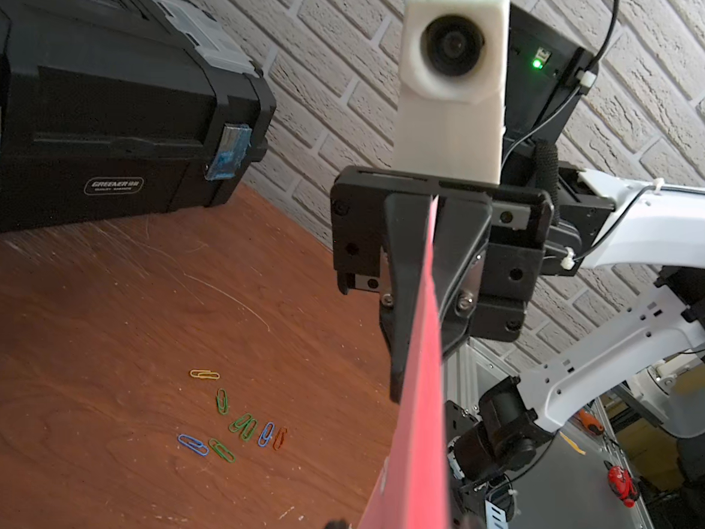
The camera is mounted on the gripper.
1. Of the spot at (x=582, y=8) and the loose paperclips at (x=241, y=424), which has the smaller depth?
The nearer one is the loose paperclips at (x=241, y=424).
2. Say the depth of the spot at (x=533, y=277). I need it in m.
0.182 m.
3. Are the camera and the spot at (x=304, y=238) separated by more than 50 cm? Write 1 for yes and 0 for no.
1
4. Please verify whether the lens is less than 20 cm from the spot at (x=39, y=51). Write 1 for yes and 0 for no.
0
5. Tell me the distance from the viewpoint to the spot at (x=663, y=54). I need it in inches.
Depth: 20.6 in.
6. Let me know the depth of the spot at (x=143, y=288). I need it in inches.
The camera is 17.8 in from the spot at (x=143, y=288).
